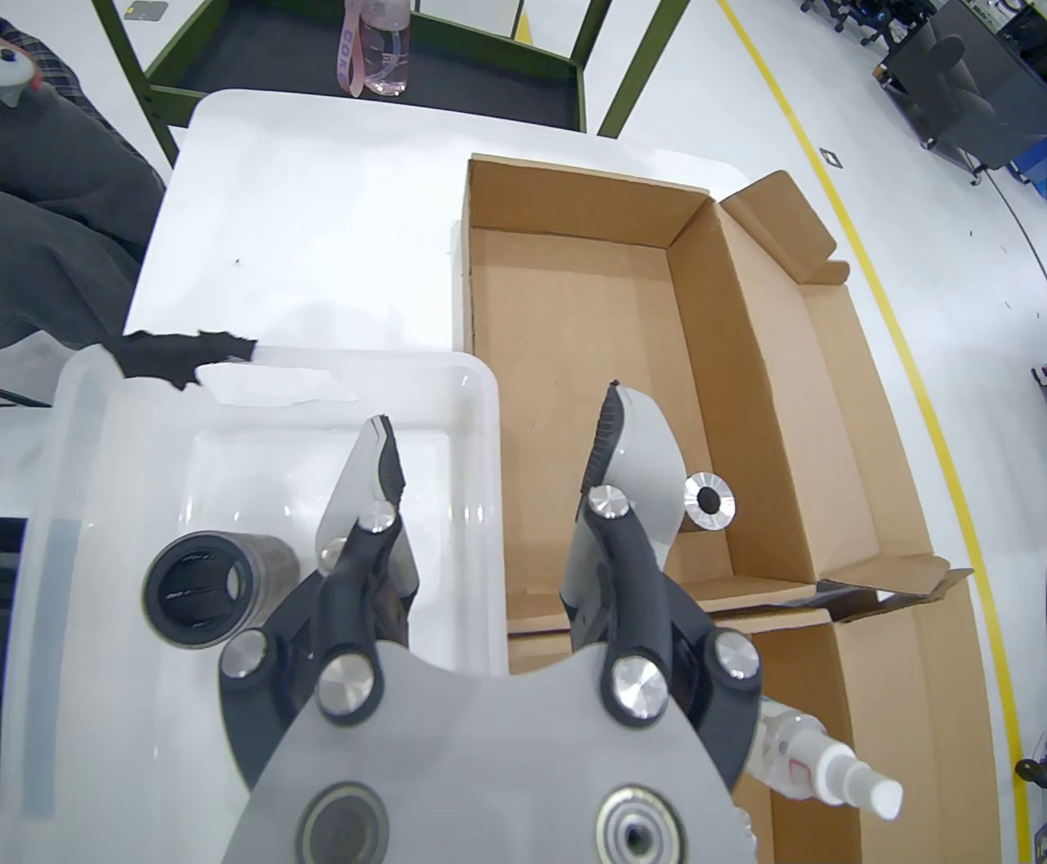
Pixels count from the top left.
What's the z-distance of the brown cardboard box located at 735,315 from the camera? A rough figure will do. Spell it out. three hundred seven millimetres
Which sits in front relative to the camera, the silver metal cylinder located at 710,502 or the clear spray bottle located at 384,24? the silver metal cylinder
